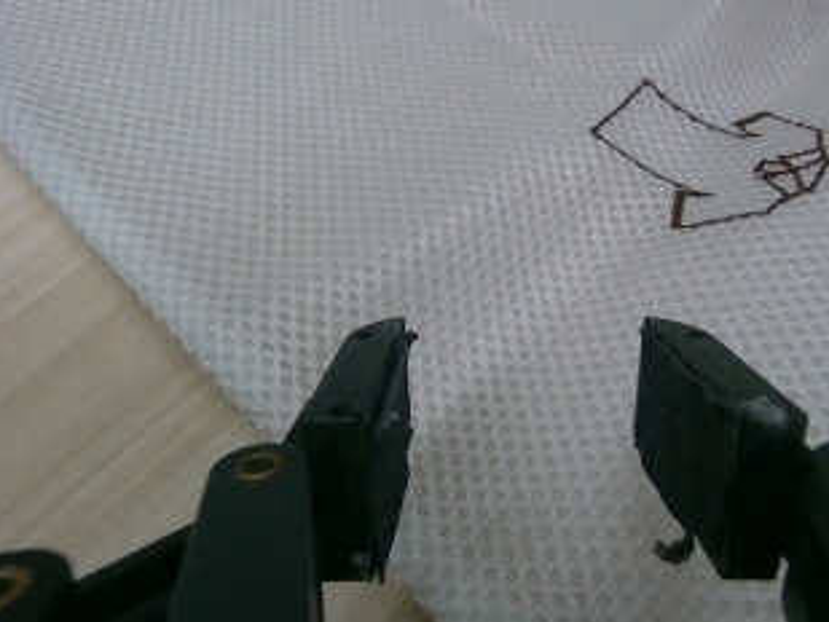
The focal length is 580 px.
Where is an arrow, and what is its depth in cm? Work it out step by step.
Pixel: (714, 167)
Endpoints: (595, 136), (808, 192)
Span in pixels = sqrt((808 - 595)**2 + (192 - 136)**2) = 220 px
True span ~ 6.7 cm
Distance from the camera = focal length * true span / span in pixels = 580 * 6.7 / 220 = 17.7 cm
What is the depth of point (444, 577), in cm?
11.9
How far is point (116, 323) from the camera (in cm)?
14.1
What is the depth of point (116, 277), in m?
0.147
